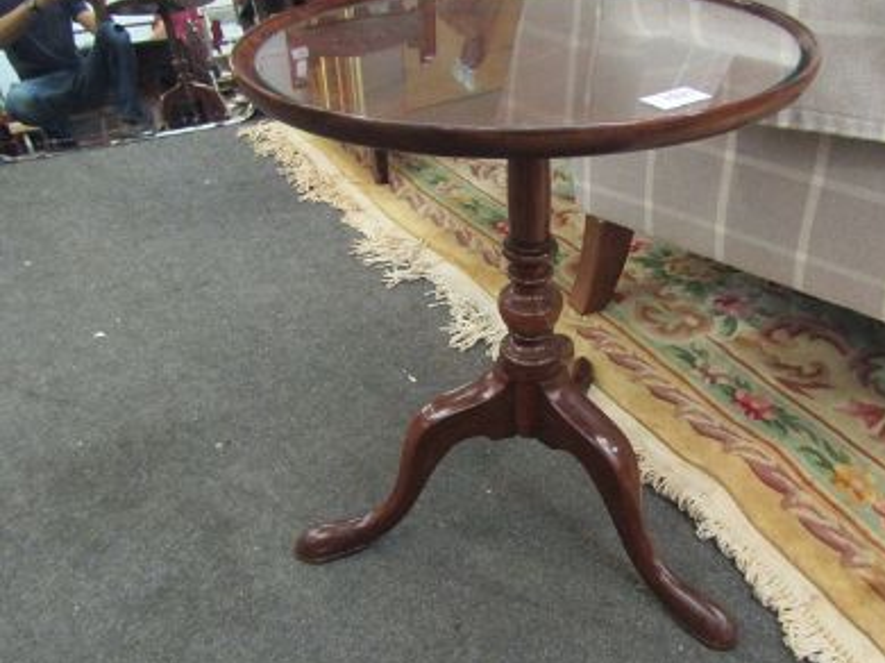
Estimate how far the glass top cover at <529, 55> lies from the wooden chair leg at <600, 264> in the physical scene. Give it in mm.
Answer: 479 mm
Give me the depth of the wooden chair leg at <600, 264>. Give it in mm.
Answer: 1304 mm
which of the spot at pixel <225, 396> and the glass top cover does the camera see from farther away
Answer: The spot at pixel <225, 396>
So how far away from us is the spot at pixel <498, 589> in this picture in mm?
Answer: 984 mm
